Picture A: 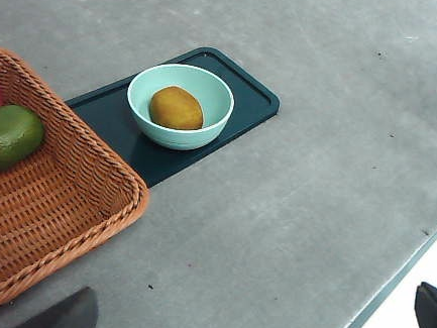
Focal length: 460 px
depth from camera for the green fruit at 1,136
I'd estimate 469 millimetres.
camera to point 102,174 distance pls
Maybe 465 millimetres.
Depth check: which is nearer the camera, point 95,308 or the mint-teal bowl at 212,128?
point 95,308
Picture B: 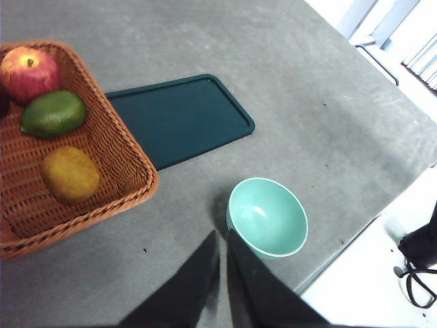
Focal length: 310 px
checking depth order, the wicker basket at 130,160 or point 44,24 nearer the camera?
The wicker basket at 130,160 is closer to the camera.
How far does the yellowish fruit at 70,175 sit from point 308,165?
About 417 millimetres.
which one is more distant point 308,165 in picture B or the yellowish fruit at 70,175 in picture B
That's point 308,165 in picture B.
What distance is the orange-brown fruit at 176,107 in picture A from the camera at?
Close to 538 millimetres.
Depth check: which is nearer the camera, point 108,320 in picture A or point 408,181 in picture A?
It looks like point 108,320 in picture A is nearer.
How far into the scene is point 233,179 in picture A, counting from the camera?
The depth is 543 millimetres.
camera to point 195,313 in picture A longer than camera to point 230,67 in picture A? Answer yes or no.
No.
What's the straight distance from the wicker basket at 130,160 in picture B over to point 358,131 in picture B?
It's about 550 millimetres.
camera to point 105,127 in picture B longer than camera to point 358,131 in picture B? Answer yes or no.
No.
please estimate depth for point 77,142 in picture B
I'd estimate 439 millimetres.
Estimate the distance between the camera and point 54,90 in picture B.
It's roughly 412 millimetres from the lens.
